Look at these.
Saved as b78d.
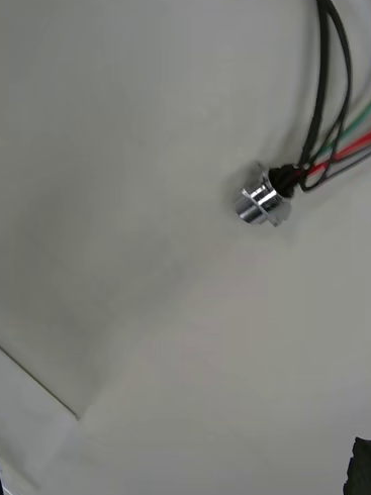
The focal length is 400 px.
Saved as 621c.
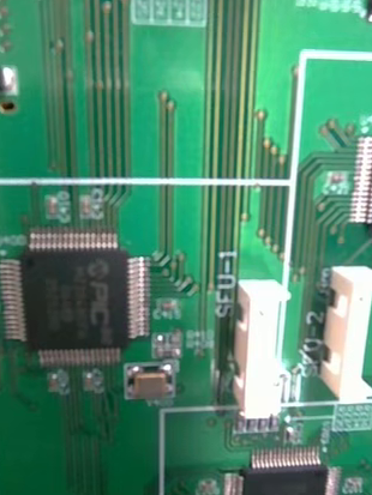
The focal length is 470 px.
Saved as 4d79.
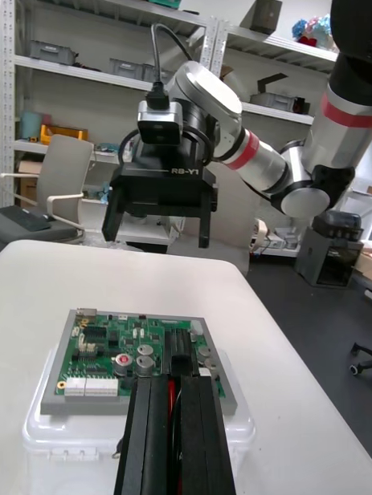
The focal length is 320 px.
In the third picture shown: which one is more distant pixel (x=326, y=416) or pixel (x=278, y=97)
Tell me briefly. For pixel (x=326, y=416) versus pixel (x=278, y=97), the deeper object is pixel (x=278, y=97).
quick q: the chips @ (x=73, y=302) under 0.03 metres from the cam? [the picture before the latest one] no
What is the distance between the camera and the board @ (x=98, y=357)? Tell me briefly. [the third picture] The range from the camera to the board @ (x=98, y=357) is 0.355 metres.
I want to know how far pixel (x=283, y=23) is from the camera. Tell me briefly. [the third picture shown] The z-distance from the camera to pixel (x=283, y=23) is 2.683 metres.
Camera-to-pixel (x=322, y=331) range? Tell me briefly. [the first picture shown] The distance from the camera to pixel (x=322, y=331) is 0.270 metres.
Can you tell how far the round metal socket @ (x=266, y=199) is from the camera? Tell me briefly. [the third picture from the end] In camera coordinates, the round metal socket @ (x=266, y=199) has a depth of 0.244 metres.
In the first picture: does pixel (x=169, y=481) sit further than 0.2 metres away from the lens yes
